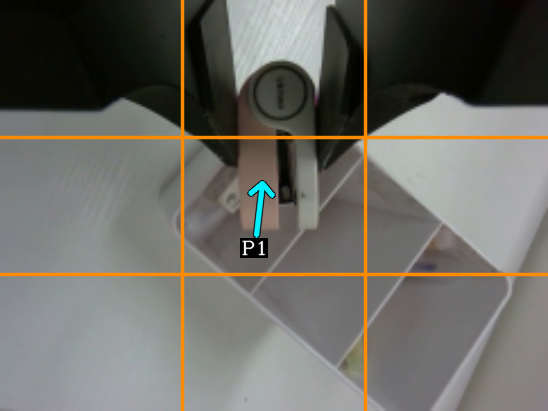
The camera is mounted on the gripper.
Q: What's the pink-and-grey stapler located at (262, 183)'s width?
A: 0.029 m
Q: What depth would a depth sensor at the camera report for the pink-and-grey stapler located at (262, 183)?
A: 0.128 m
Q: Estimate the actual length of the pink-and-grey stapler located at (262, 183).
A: 0.054 m
